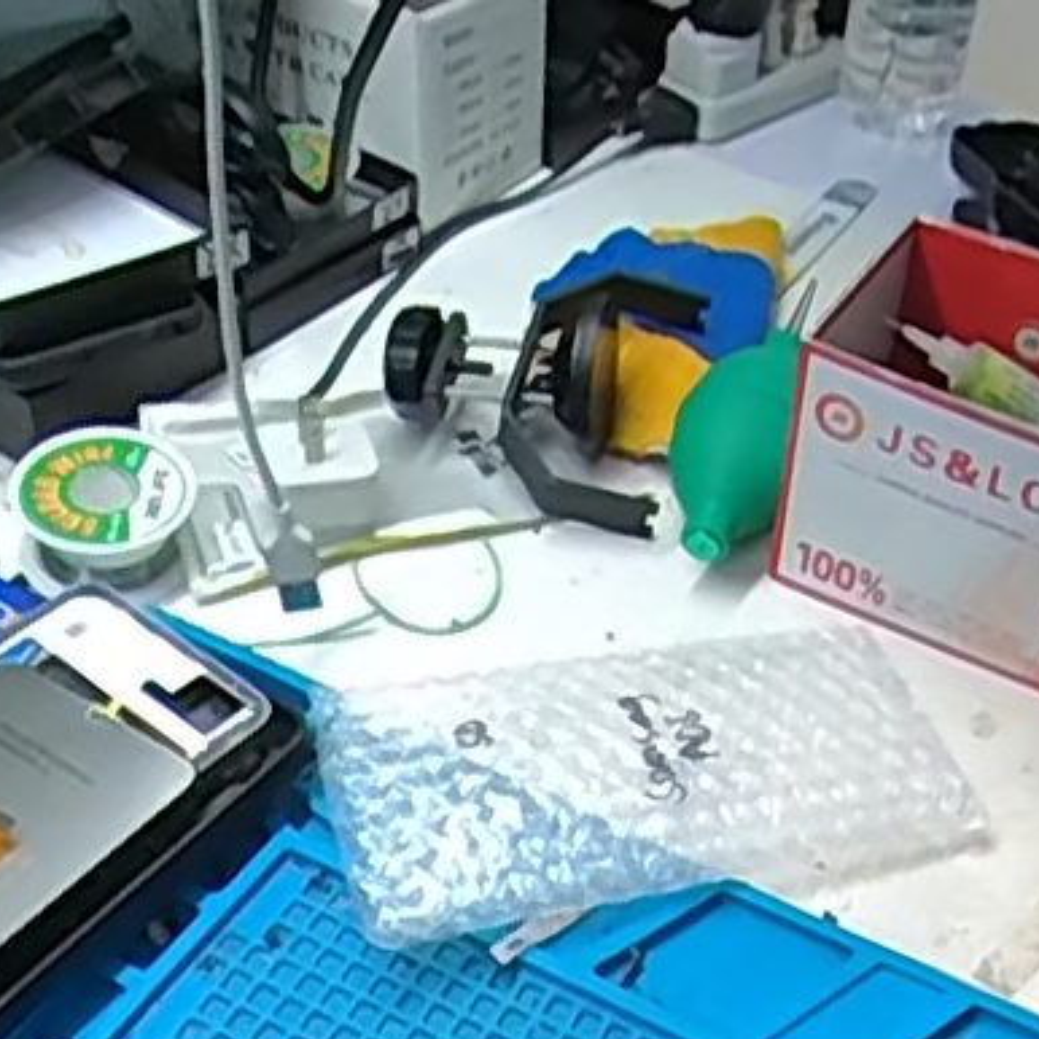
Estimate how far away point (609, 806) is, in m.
0.427
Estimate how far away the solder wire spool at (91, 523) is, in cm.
49.1
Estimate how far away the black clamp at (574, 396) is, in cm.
55.1
